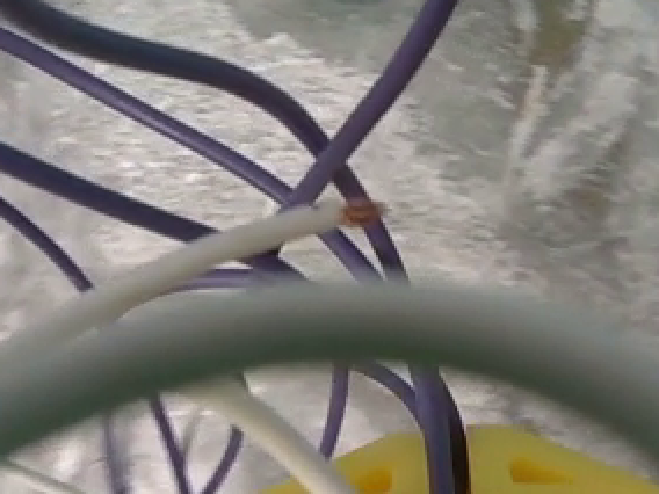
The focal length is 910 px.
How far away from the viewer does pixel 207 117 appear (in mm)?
190

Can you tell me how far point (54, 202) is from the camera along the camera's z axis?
204 millimetres

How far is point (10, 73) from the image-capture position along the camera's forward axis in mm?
225

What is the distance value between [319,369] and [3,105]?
113 millimetres

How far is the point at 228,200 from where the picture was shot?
18.0cm

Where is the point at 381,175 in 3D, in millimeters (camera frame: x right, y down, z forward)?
(10, -13, 164)

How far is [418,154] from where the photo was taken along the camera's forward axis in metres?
0.16

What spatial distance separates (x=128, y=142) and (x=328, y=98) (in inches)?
1.91

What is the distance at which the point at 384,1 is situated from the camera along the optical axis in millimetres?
175

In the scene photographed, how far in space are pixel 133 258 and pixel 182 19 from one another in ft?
0.18

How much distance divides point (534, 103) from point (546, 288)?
3.3cm

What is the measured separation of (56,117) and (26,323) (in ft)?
0.15

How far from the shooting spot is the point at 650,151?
0.14 meters

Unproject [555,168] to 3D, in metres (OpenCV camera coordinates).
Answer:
(0.038, -0.013, 0.147)

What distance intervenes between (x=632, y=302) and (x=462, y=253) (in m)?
0.03

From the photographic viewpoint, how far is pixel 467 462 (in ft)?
0.28

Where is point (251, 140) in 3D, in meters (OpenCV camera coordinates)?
(-0.015, -0.021, 0.182)

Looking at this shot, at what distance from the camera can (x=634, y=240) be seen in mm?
138
